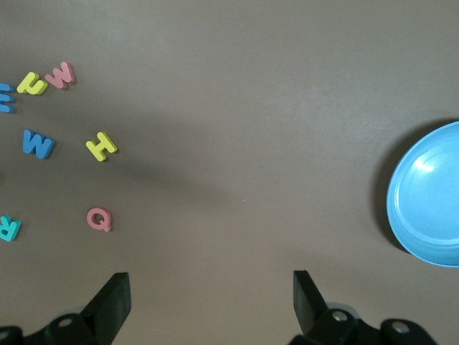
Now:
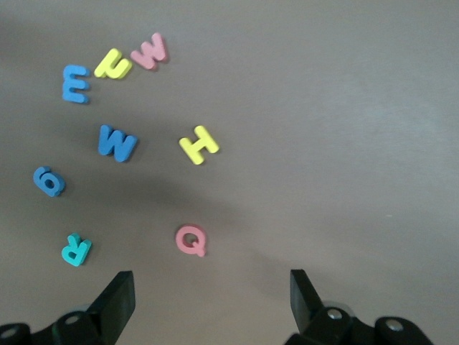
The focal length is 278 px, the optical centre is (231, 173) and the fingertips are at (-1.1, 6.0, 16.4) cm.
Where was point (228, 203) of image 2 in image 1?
[126, 191]
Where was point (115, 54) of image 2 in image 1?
[33, 76]
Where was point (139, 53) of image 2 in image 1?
[51, 76]
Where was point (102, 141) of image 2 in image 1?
[25, 143]
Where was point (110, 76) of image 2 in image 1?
[30, 92]
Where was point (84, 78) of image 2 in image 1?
[9, 93]
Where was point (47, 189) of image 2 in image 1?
out of view
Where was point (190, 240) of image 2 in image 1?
[99, 219]
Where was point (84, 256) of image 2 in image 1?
[15, 233]
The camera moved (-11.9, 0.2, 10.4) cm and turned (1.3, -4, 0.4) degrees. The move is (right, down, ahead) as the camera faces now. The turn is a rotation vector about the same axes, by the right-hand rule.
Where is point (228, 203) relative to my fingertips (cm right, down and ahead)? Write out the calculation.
Match in image 1: (126, 191)
Lens distortion: small
With the camera's turn undone = (126, 191) rotated by (-1.3, 4, -0.4) degrees = (148, 198)
Disparity in x = 148 − 228 = -80 px
Pixels from centre = 148 − 231 = -83 px
Depth = (focal length × move right − pixels from centre × move ahead) / disparity = (278 × (-11.9) − (-83) × 10.4) / (-80) = (-3308.2 − (-863.2)) / (-80) = -2445 / (-80) = 30.6 cm
Right of the camera = (x − centre x) × depth / focal length = (228 − 231) × 30.6 / 278 = -0.3 cm
Down from the camera = (y − centre y) × depth / focal length = (203 − 173) × 30.6 / 278 = 3.3 cm
Offset = (right, down, depth) − fingertips = (-0.3, 3.3, 30.6) − (-1.1, 6.0, 16.4) = (0.8, -2.7, 14.2) cm
Would closing now pinch that exact spot? no
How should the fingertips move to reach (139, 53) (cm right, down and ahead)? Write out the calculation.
Match in image 1: (51, 76)
Lens distortion: small
With the camera's turn undone = (51, 76) rotated by (-1.3, 4, -0.4) degrees = (78, 88)
Disparity in x = 78 − 139 = -61 px
Pixels from centre = 78 − 231 = -153 px
Depth = (focal length × move right − pixels from centre × move ahead) / disparity = (278 × (-11.9) − (-153) × 10.4) / (-61) = (-3308.2 − (-1591.2)) / (-61) = -1717 / (-61) = 28.1 cm
Right of the camera = (x − centre x) × depth / focal length = (139 − 231) × 28.1 / 278 = -9.3 cm
Down from the camera = (y − centre y) × depth / focal length = (53 − 173) × 28.1 / 278 = -12.1 cm
Offset = (right, down, depth) − fingertips = (-9.3, -12.1, 28.1) − (-1.1, 6.0, 16.4) = (-8.2, -18.1, 11.7) cm
Would closing now pinch that exact spot? no
